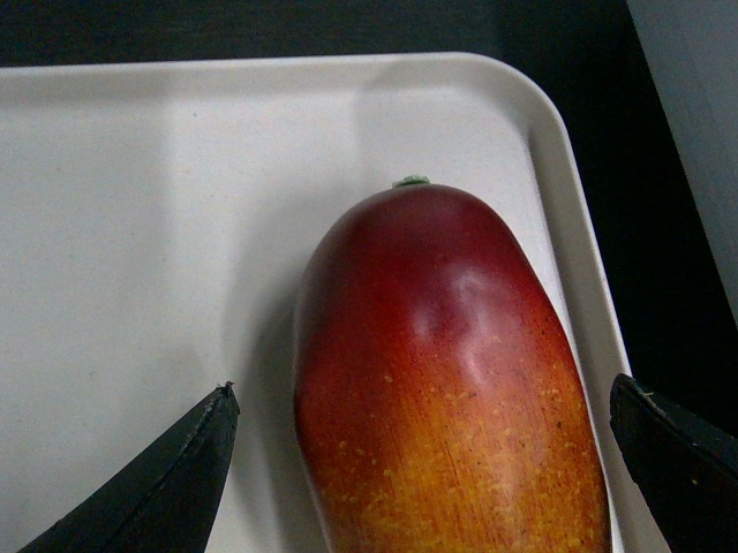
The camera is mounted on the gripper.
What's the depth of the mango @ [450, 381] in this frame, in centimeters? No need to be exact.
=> Around 7 centimeters.
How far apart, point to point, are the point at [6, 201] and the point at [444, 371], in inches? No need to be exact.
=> Around 5 inches.
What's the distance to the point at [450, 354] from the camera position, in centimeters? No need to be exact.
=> Around 8 centimeters.
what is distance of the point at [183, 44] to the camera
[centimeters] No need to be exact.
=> Around 15 centimeters.
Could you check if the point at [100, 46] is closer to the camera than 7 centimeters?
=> No.
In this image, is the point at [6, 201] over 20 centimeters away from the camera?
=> No.
